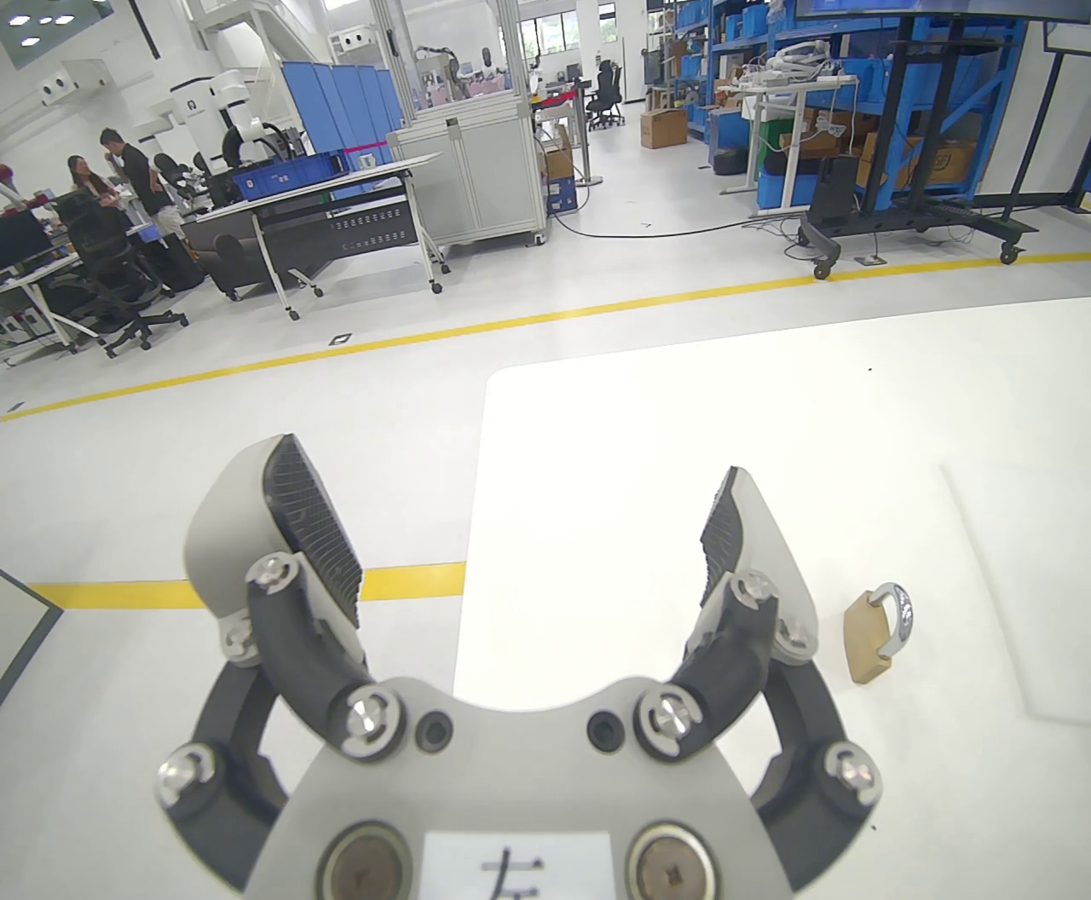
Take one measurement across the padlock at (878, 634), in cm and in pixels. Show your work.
Real size ≈ 4.5 cm
Opposite edges: (876, 589), (881, 673)
Size in pixels = √((881 − 876)² + (673 − 589)²) = 84 px
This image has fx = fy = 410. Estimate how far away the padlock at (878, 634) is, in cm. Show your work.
Depth = focal length × real size / size in pixels = 410 × 4.5 / 84 = 22.0 cm
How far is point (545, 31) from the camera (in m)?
5.556
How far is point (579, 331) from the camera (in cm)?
208.7
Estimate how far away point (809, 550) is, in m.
0.292
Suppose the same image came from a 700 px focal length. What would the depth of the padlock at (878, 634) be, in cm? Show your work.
Depth = focal length × real size / size in pixels = 700 × 4.5 / 84 = 37.5 cm
